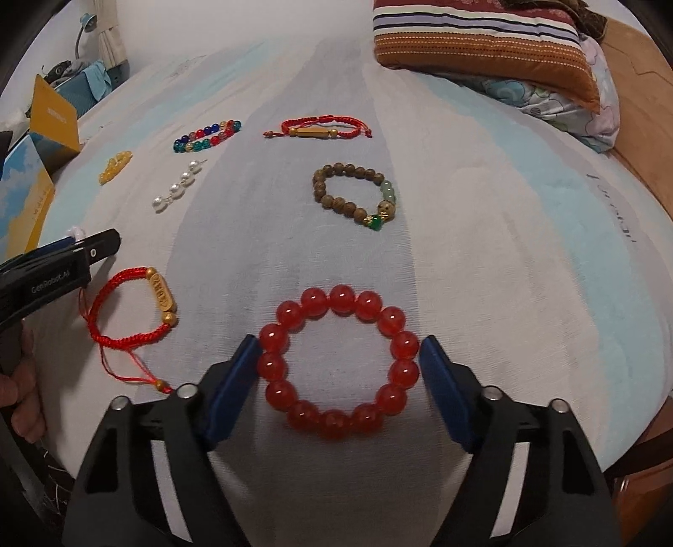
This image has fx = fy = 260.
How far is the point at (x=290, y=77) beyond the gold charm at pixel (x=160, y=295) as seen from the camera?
0.290m
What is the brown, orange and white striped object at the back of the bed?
It is a pillow.
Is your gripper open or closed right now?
My gripper is open, with its two fingers spread apart.
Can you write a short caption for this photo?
A gripper reaches toward a red beaded bracelet on a bed where other bracelets and jewelry are laid out.
